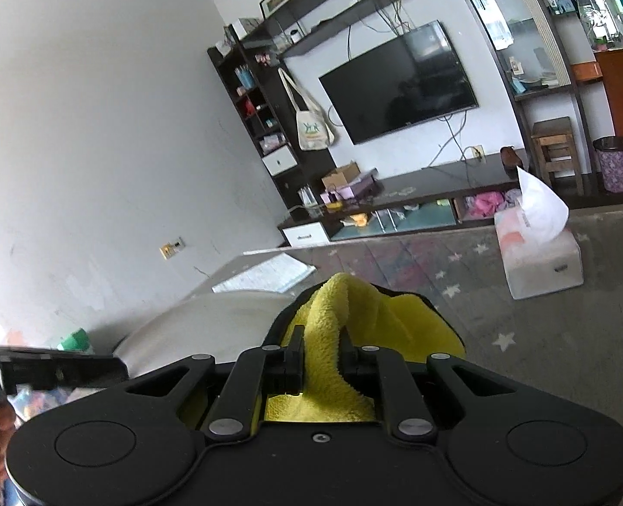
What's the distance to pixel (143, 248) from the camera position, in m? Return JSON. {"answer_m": 2.061}
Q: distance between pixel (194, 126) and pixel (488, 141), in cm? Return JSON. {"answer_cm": 225.6}
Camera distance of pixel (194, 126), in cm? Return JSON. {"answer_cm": 237.8}
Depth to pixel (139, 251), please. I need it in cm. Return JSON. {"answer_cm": 203.9}
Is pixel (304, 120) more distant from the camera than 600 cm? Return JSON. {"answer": false}
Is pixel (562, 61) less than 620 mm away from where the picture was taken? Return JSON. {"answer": false}
